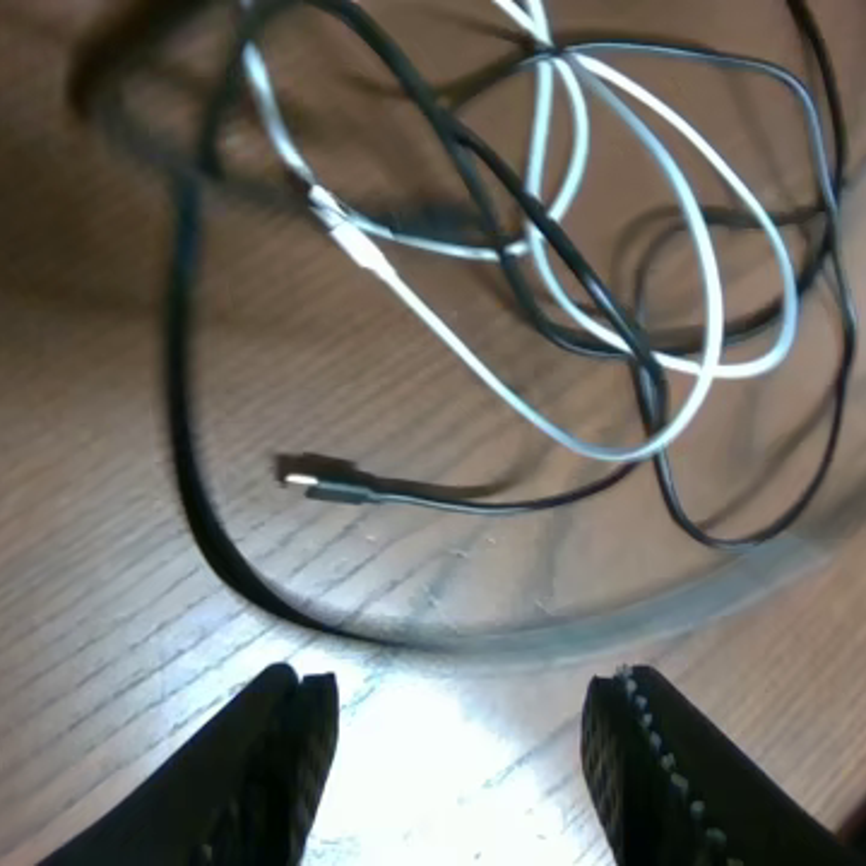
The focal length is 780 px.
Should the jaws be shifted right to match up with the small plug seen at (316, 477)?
no

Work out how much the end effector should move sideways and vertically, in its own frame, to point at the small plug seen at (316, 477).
40 mm left, then 34 mm down

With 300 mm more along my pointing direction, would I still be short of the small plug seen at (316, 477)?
no

